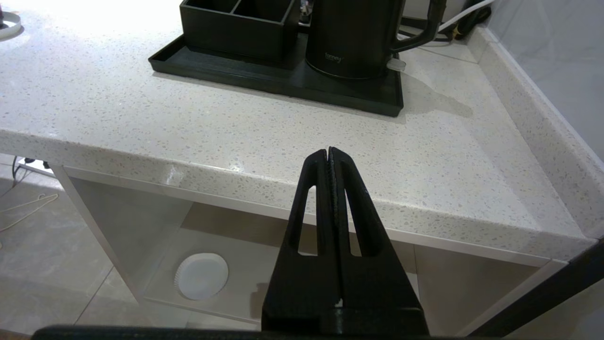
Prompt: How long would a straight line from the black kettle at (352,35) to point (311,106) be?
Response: 11.6 centimetres

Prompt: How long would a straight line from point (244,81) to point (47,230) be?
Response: 129.1 centimetres

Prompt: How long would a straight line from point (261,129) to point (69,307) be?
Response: 113.8 centimetres

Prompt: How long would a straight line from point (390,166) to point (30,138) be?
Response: 37.3 centimetres

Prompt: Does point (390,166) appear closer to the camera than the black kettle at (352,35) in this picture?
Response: yes

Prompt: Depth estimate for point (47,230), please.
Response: 119.3 centimetres

